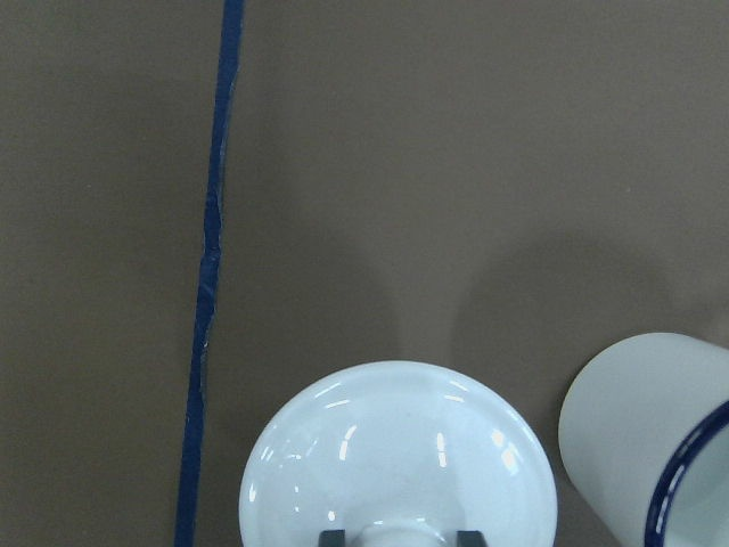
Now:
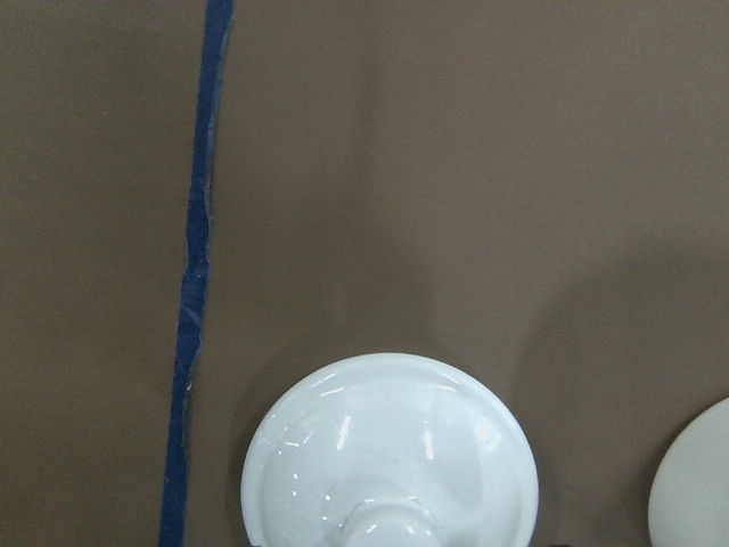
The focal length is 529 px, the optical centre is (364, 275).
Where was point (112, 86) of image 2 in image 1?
[148, 119]
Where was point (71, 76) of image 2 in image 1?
[117, 113]
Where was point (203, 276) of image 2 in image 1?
[216, 259]
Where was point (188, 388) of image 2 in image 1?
[205, 345]
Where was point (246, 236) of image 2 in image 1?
[249, 229]
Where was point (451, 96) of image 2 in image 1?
[399, 124]
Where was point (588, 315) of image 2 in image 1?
[505, 284]
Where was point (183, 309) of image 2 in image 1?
[201, 285]
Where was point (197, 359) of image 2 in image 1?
[212, 324]
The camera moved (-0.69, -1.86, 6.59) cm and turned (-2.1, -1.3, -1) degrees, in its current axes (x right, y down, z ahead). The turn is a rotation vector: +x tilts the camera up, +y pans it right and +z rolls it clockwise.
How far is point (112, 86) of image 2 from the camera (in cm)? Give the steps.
Same point in image 1: (148, 119)
Lens distortion: small
Without the rotation = (148, 119) rotated by (2.1, 1.3, 1) degrees = (162, 96)
Disparity in x = 162 - 112 = 50 px
Pixels from centre = 162 - 364 = -202 px
Depth = (focal length · move right - pixels from centre · move ahead) / disparity = (529 · (-0.69) - (-202) · 6.59) / 50 = (-365.01 - (-1331.18)) / 50 = 966.17 / 50 = 19.3 cm
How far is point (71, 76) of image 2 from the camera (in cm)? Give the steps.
Same point in image 1: (117, 113)
Lens distortion: small
Without the rotation = (117, 113) rotated by (2.1, 1.3, 1) degrees = (132, 89)
Disparity in x = 132 - 71 = 61 px
Pixels from centre = 132 - 364 = -232 px
Depth = (focal length · move right - pixels from centre · move ahead) / disparity = (529 · (-0.69) - (-232) · 6.59) / 61 = (-365.01 - (-1528.88)) / 61 = 1163.87 / 61 = 19.1 cm
